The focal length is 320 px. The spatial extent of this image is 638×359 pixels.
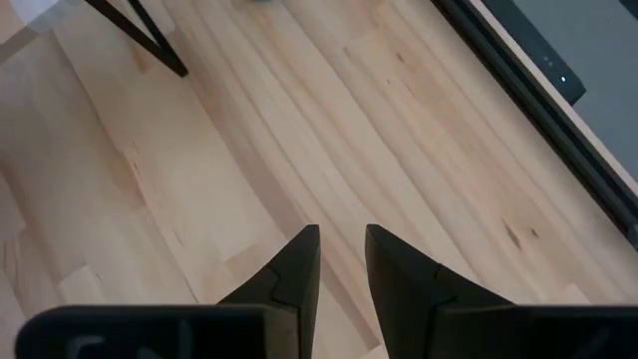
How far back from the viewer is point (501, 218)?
31.8 cm

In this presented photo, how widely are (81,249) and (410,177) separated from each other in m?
0.37

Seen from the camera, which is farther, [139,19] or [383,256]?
[139,19]

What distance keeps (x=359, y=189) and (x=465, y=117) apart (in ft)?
0.43

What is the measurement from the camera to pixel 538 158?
32.1 cm

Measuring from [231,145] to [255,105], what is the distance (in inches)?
2.04

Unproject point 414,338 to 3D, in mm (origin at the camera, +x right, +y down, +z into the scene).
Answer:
(22, 35, 71)

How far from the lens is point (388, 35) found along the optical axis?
0.35 metres

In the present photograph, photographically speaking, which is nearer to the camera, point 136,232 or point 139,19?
point 136,232

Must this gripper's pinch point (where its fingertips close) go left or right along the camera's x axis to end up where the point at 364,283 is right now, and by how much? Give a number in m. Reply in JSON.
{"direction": "right", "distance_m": 0.038}

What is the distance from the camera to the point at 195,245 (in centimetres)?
34.8

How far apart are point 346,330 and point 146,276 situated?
0.724 ft

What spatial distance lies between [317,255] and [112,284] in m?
0.36

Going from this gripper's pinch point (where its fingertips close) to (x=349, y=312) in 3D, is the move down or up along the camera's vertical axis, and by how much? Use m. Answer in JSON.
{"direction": "down", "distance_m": 0.112}

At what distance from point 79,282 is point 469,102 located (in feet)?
1.53

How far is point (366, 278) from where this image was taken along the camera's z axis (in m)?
0.33

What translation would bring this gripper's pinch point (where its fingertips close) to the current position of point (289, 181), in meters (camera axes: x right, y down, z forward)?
(-0.039, -0.017, 0.237)

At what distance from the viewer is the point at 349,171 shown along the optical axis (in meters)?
0.34

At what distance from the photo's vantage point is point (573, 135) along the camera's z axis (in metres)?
0.30

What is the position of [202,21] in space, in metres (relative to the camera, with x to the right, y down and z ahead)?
(-0.134, -0.189, 0.383)

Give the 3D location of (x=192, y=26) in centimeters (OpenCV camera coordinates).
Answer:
(-14.6, -18.4, 38.4)

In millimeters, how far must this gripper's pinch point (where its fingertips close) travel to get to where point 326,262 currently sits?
231

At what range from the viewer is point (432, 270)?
74 mm

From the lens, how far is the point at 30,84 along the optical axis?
398mm

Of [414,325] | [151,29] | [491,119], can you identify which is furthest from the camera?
[151,29]

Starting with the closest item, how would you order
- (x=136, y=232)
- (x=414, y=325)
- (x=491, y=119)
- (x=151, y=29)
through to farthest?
(x=414, y=325) < (x=491, y=119) < (x=136, y=232) < (x=151, y=29)

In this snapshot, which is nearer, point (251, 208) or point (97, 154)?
point (251, 208)
